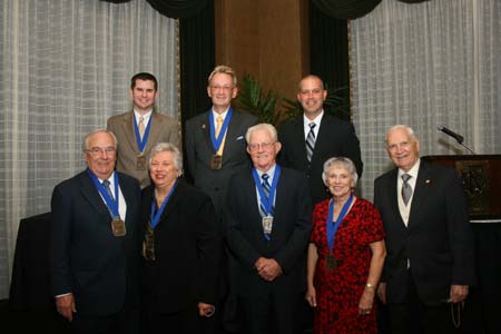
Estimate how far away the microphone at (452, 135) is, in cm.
385.2
